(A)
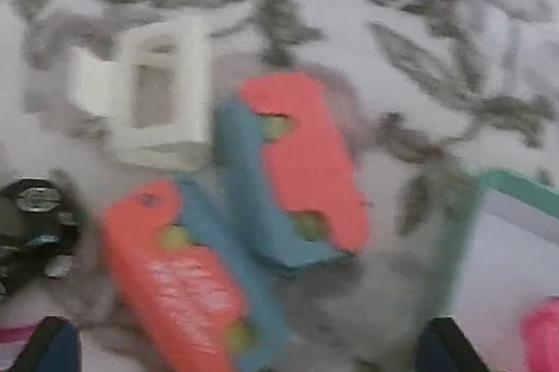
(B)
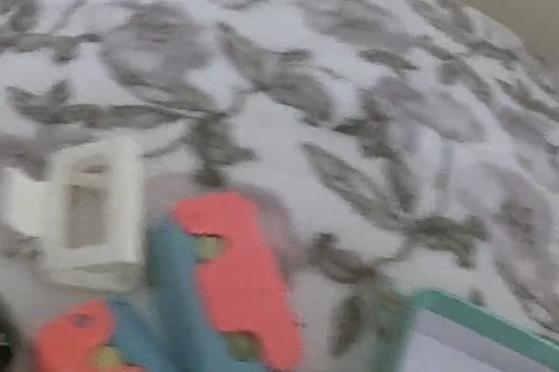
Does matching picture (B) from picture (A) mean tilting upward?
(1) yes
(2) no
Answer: 1
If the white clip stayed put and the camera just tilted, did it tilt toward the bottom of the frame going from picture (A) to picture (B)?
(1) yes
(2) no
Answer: 2
